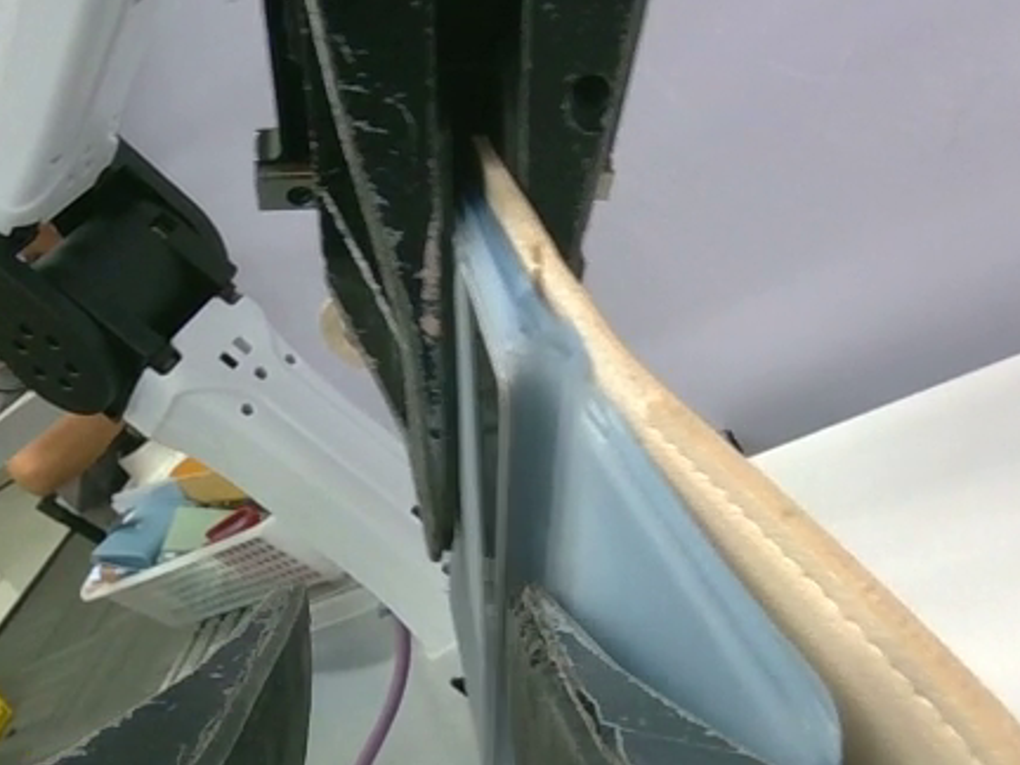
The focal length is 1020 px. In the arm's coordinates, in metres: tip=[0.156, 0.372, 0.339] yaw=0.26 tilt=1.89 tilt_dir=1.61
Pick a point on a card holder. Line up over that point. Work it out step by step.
Card holder: pixel (650, 558)
Going straight down, the gripper lands: below the image
Error right in the image ~ 0.037 m
Error up in the image ~ -0.029 m (measured in the arm's xy plane; from this camera angle, the point appears above the landing spot)
Image right, in the arm's axes = (cos(yaw), sin(yaw)) = (cos(0.26), sin(0.26)) = (0.966, 0.257)
Image up, in the arm's axes = (-sin(yaw), cos(yaw)) = (-0.257, 0.966)
Move = error right * image right + error up * image up = 0.037 * (0.966, 0.257) + (-0.029) * (-0.257, 0.966) = (0.043, -0.019) m
Target = tip + move = (0.156, 0.372) + (0.043, -0.019) = (0.199, 0.353) m
Length of the move = sqrt(0.043**2 + (-0.019)**2) = 0.047 m
Already lined up (within 0.02 m)? 0.047 >= 0.02, so no
